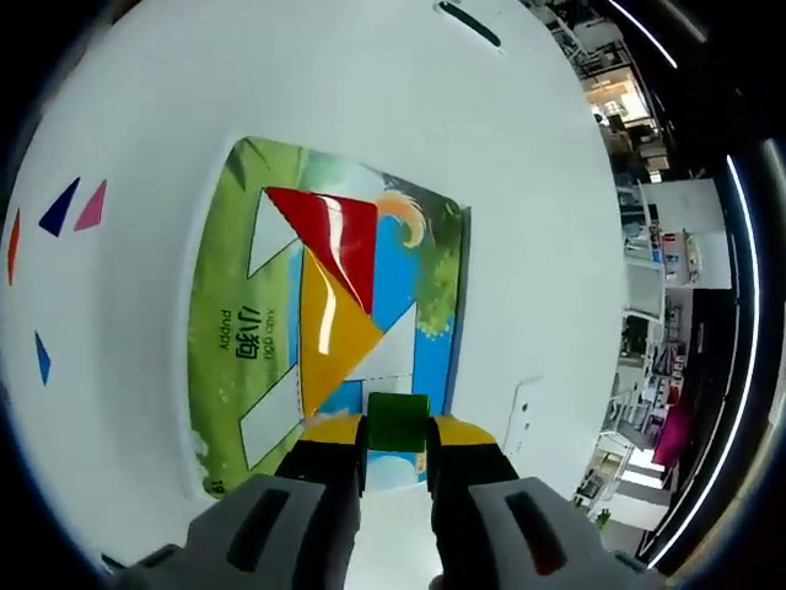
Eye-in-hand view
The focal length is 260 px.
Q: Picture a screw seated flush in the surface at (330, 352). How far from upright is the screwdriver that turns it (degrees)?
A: 2
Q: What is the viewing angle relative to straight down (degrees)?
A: 29
